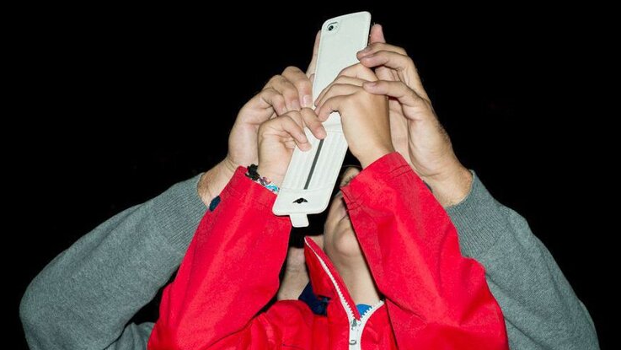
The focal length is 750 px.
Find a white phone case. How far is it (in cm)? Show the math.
Position in the image: (331, 148)
Opposite edges: (297, 226), (351, 13)
Size in the image = sqrt((351 - 297)^2 + (226 - 13)^2) = 220 px
Real size: about 25.5 cm
Depth = focal length * real size / size in the image = 750 * 25.5 / 220 = 86.9 cm
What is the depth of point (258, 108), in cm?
100.1
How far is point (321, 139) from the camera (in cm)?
88.4
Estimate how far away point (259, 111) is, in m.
1.003
